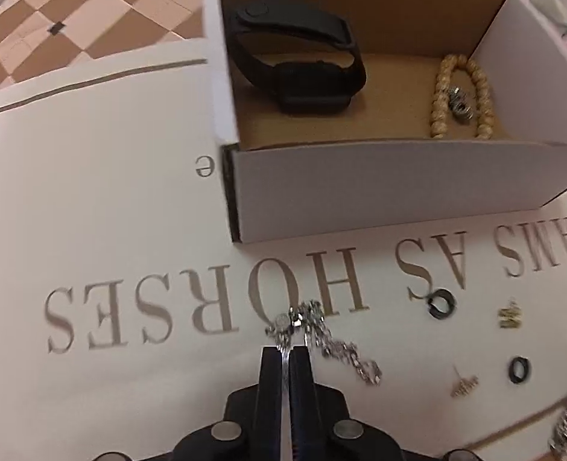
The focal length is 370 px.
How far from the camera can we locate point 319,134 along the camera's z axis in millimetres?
182

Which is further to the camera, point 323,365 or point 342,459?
point 323,365

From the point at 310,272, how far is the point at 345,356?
0.126ft

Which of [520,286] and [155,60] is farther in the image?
[155,60]

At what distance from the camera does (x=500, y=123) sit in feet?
0.66

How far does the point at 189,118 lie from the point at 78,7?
0.551ft

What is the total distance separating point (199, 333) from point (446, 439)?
0.385 feet

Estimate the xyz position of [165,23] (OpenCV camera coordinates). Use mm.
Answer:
(-78, -140, 212)

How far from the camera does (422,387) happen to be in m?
0.14

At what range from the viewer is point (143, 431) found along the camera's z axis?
0.12 m

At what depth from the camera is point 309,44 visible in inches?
7.70

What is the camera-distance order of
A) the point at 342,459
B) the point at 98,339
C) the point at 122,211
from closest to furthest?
1. the point at 342,459
2. the point at 98,339
3. the point at 122,211

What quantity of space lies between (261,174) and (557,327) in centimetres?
17.6

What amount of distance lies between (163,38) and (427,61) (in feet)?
0.56

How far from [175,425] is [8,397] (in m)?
0.08

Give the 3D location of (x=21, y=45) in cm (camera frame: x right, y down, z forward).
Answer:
(-19.7, -14.6, 20.3)

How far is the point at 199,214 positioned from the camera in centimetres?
16.2

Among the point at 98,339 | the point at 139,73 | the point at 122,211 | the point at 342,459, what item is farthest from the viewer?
the point at 139,73

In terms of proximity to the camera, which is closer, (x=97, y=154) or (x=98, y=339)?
(x=98, y=339)

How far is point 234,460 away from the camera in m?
0.07

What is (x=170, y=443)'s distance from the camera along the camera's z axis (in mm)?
125

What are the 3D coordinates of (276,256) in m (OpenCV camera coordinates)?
(-0.003, 0.011, 0.158)

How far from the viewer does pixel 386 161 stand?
10.9 cm
